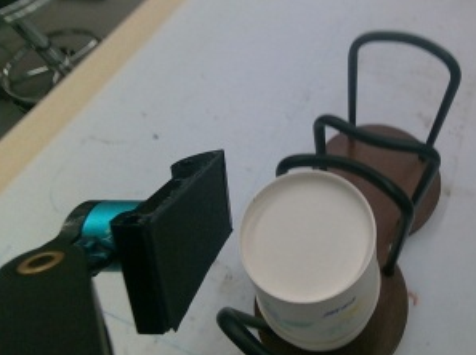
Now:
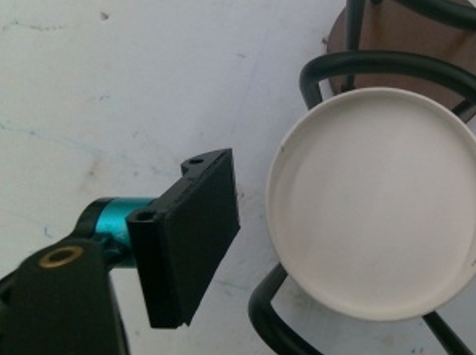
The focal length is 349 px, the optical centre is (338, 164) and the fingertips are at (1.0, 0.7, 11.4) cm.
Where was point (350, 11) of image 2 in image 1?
[316, 137]
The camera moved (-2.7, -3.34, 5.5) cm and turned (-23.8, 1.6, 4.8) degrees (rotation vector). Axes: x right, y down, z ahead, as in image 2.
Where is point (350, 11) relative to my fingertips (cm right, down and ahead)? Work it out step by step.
Match in image 1: (316, 137)
Lens distortion: small
With the camera's turn undone = (316, 137) rotated by (23.8, -1.6, -4.8) degrees = (293, -21)
Shift in x = 293 - 350 = -57 px
Pixels from centre = 293 - 338 = -45 px
Depth = (focal length * move right - pixels from centre * move ahead) / shift = (349 * (-2.7) - (-45) * 5.5) / (-57) = (-942.3 - (-247.5)) / (-57) = -694.8 / (-57) = 12.2 cm
Right of the camera = (x - centre x) * depth / focal length = (350 - 338) * 12.2 / 349 = 0.4 cm
Down from the camera = (y - centre y) * depth / focal length = (11 - 164) * 12.2 / 349 = -5.3 cm
Offset = (right, down, depth) - fingertips = (0.4, -5.3, 12.2) - (1.0, 0.7, 11.4) = (-0.6, -6.0, 0.8) cm
Between the fingers? no
